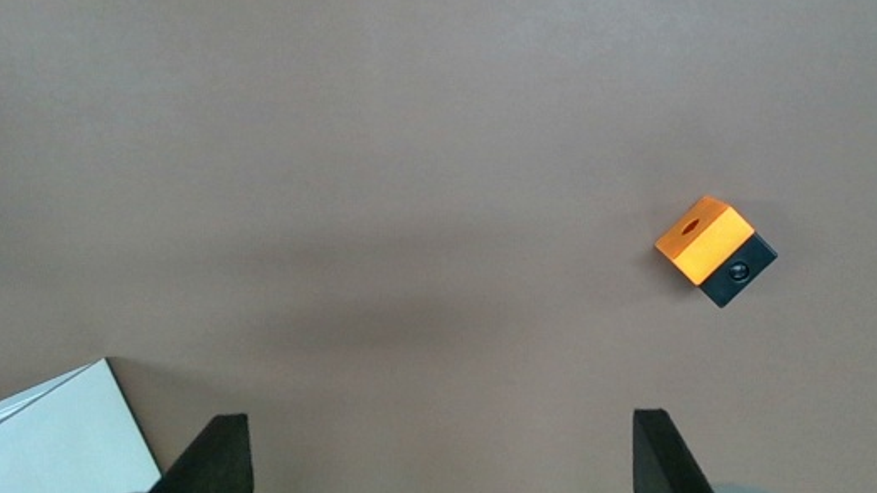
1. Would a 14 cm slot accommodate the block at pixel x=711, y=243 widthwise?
yes
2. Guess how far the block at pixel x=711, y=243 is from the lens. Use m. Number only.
0.58
